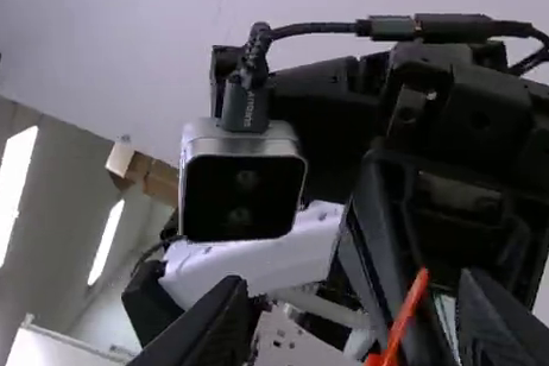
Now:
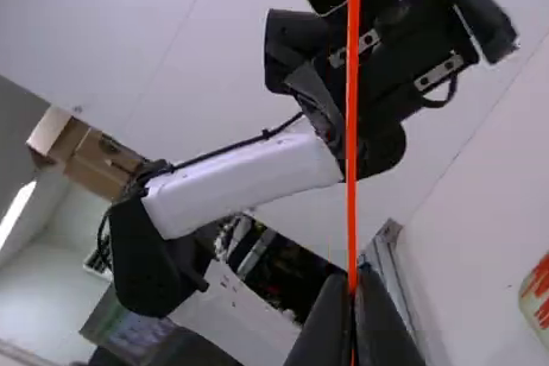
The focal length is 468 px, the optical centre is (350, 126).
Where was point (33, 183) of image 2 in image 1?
[121, 202]
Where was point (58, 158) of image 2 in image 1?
[136, 178]
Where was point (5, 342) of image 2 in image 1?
[123, 350]
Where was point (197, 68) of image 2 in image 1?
hidden
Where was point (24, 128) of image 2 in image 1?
[104, 153]
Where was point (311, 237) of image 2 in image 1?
hidden
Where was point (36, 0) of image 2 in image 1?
[67, 36]
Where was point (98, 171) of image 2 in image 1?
[173, 186]
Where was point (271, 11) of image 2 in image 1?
moved
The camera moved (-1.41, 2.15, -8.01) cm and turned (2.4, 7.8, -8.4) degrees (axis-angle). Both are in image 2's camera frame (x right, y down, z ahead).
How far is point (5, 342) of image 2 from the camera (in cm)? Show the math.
Same point in image 1: (123, 350)
Lens distortion: too large to triangulate
Estimated depth ≈ 364.3 cm
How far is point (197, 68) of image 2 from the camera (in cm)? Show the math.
Same point in image 1: hidden, so can't triangulate
Estimated depth ≈ 88.6 cm
